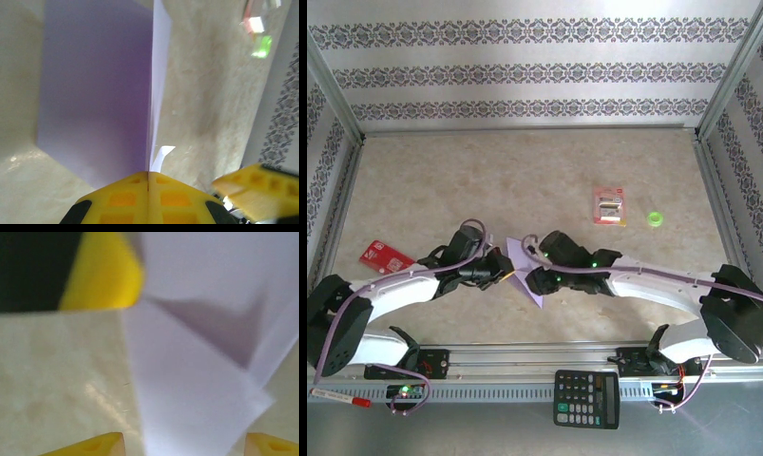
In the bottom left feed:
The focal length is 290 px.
**Question:** What distance is the sheet at (191, 409) from the camera at?
Options: 16 cm | 5 cm | 8 cm | 11 cm
**Answer:** 16 cm

**Question:** For this frame, decide whether the end effector is aligned with the sheet at (191, 409) to within 2.1 cm.
Options: Yes | No
**Answer:** No

